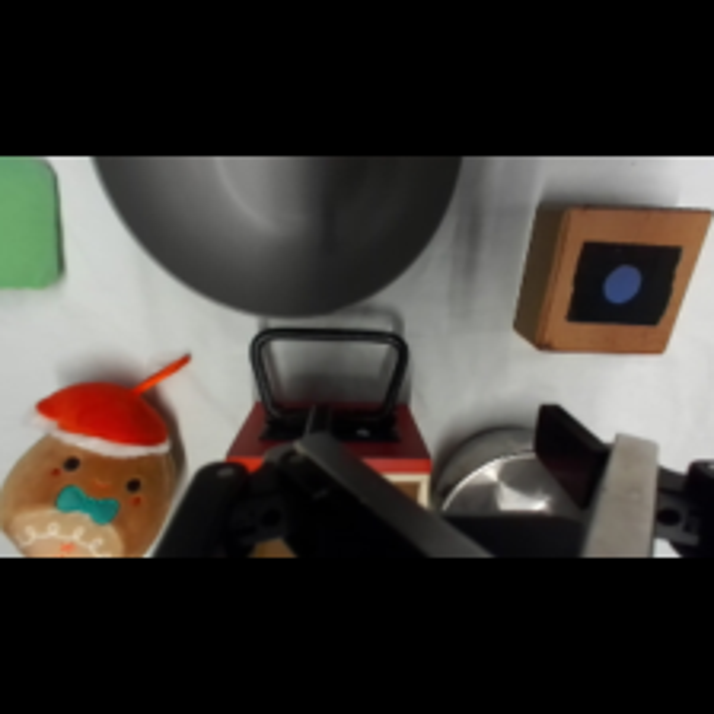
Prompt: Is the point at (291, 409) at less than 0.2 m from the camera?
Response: No

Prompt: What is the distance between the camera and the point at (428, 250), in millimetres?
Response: Around 262 mm

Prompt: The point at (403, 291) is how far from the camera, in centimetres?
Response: Around 27.1 cm

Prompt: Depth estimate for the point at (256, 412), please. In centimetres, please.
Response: Around 27.1 cm

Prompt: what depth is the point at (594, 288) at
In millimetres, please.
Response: Around 236 mm

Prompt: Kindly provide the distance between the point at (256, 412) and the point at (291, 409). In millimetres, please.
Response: Around 25 mm

